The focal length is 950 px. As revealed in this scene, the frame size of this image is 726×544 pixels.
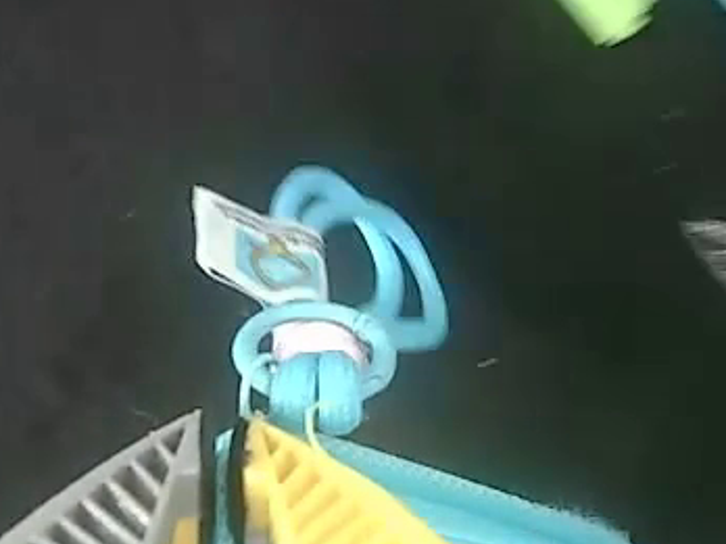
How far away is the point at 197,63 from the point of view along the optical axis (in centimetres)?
27.9

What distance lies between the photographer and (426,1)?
0.903 feet

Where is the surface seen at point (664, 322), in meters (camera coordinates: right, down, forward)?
(0.086, 0.014, 0.275)

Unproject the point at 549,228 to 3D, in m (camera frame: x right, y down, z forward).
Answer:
(0.054, -0.012, 0.277)

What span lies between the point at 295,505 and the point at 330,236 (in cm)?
16.5

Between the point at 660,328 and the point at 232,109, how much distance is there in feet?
0.46

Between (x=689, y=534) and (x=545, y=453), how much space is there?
4.6cm

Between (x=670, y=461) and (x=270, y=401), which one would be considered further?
(x=670, y=461)

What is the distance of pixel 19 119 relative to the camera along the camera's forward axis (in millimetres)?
284

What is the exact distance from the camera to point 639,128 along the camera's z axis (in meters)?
0.27

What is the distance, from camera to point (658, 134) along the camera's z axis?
10.72 inches

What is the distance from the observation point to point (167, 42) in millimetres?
279

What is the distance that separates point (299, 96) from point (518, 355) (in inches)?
3.90

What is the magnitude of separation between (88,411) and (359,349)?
153mm

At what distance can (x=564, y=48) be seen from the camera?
273 mm

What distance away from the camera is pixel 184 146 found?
28.2cm

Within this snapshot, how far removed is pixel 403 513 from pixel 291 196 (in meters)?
0.17

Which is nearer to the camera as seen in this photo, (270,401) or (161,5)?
(270,401)

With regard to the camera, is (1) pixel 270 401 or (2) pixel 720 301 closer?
(1) pixel 270 401

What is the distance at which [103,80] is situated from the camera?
0.28 meters

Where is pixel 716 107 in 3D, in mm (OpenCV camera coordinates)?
(97, -45, 270)
